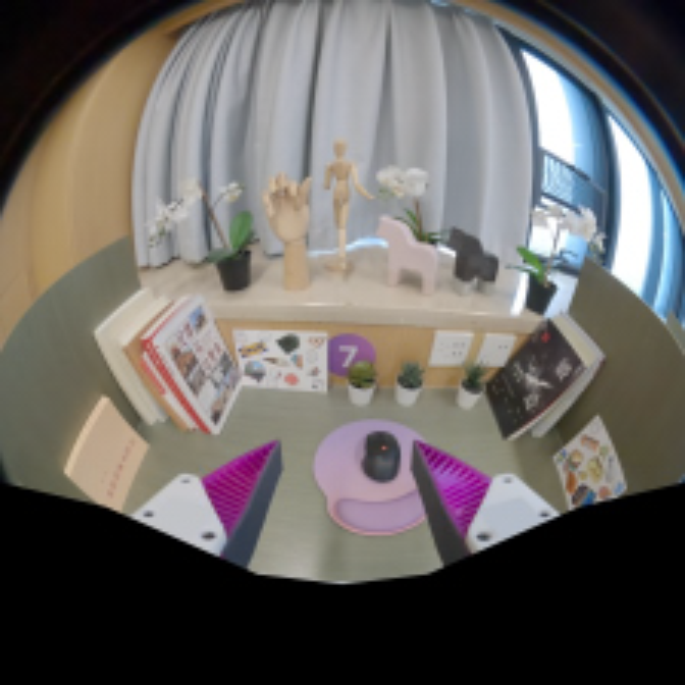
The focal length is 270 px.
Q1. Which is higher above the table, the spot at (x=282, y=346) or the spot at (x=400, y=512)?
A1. spot at (x=282, y=346)

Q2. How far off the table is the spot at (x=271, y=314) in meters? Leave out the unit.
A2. 0.189

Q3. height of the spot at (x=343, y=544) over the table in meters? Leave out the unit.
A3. 0.000

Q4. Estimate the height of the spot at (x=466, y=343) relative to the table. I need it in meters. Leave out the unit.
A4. 0.138

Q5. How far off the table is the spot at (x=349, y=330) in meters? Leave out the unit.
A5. 0.156

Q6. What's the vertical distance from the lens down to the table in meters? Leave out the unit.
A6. 0.455

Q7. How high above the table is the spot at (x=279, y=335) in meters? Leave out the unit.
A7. 0.139

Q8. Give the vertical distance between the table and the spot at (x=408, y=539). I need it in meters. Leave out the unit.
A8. 0.000

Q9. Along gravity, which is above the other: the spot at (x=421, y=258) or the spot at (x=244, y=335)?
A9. spot at (x=421, y=258)

